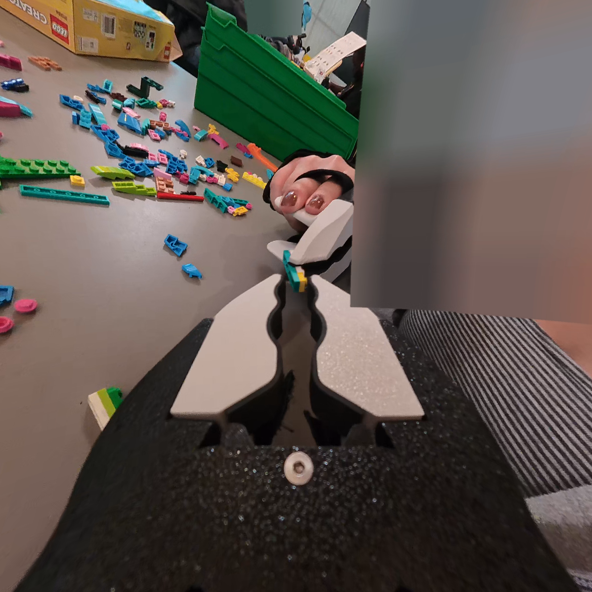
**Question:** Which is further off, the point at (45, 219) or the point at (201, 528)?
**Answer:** the point at (45, 219)

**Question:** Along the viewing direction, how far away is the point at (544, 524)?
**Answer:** about 0.125 m

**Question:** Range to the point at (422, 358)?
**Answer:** about 0.079 m

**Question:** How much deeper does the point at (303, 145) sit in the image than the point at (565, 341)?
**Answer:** about 0.288 m

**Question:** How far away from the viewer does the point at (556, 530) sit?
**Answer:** about 0.121 m

